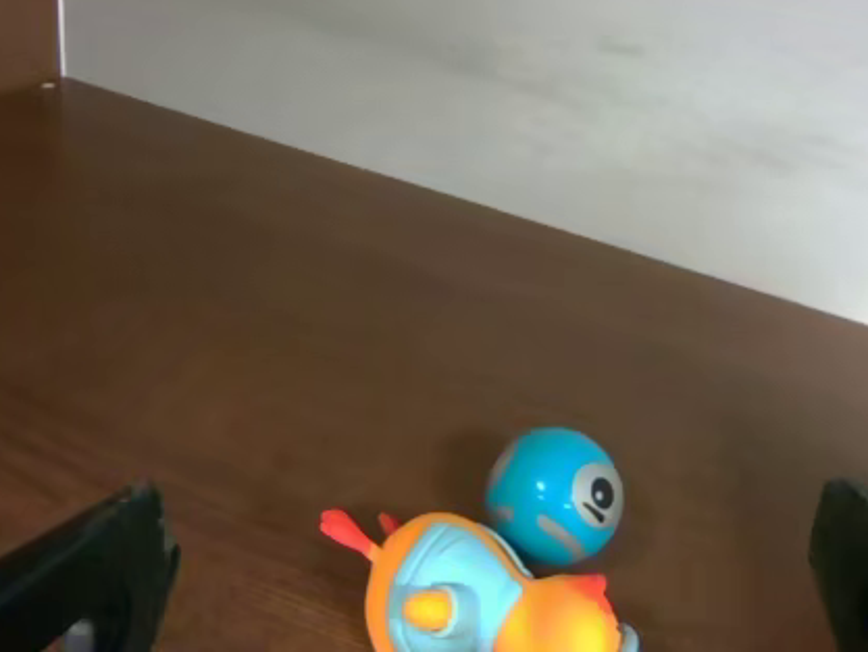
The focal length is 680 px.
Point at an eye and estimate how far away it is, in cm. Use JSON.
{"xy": [596, 486], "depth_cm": 27.8}
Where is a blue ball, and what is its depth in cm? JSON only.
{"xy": [554, 484], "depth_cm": 27.6}
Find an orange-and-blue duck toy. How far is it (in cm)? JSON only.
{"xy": [458, 600], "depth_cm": 22.2}
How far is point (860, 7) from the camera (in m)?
0.507
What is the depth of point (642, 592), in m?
0.304
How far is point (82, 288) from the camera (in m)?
0.394
